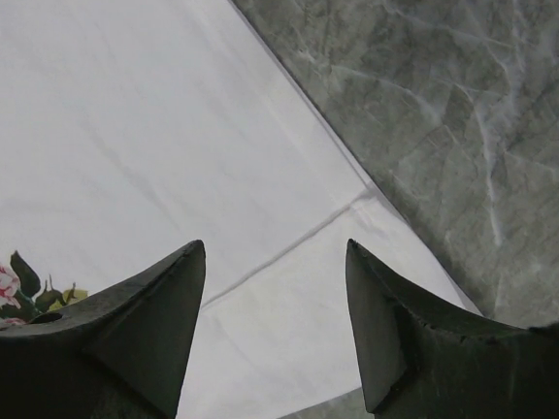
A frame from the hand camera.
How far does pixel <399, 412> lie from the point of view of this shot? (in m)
0.078 m
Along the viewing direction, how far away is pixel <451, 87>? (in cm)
19.4 cm
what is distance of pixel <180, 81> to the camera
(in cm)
22.7 cm
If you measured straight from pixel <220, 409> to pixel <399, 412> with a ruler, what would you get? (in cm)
29.9 cm
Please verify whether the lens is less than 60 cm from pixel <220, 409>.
yes
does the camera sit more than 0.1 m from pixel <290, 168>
yes
